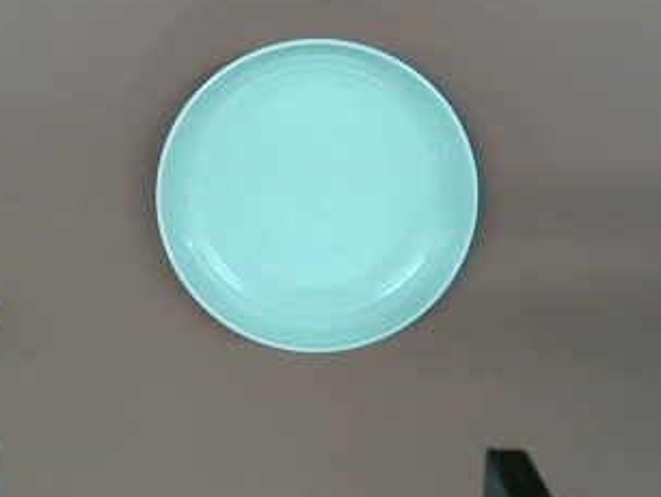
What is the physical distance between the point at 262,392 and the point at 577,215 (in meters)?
0.240

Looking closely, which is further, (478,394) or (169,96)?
(478,394)

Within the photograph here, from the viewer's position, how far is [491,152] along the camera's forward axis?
535 millimetres

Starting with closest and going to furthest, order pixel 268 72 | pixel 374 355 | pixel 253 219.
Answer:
pixel 268 72 → pixel 253 219 → pixel 374 355

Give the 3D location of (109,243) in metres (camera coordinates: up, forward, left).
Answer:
(0.004, 0.545, 0.145)

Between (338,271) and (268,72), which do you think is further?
(338,271)

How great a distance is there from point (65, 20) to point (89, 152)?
84mm

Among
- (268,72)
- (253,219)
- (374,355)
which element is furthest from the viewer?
(374,355)

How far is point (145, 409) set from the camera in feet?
1.903

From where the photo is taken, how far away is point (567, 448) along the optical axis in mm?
595

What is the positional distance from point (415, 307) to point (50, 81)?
0.272m

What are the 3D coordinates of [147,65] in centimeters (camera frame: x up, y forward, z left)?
(11.5, 51.3, 11.5)

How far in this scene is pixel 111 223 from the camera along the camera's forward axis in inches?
21.33

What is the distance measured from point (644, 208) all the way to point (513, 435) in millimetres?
178

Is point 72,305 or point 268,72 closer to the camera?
point 268,72

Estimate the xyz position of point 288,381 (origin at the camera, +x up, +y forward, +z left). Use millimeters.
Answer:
(-89, 576, 29)

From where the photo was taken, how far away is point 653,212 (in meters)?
0.549

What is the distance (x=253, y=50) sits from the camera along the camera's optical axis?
516mm

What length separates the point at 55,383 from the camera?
573 millimetres

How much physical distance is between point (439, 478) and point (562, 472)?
8.5 cm

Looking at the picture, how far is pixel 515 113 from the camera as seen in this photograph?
0.529 m

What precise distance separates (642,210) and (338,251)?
0.654ft

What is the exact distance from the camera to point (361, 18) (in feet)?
1.670
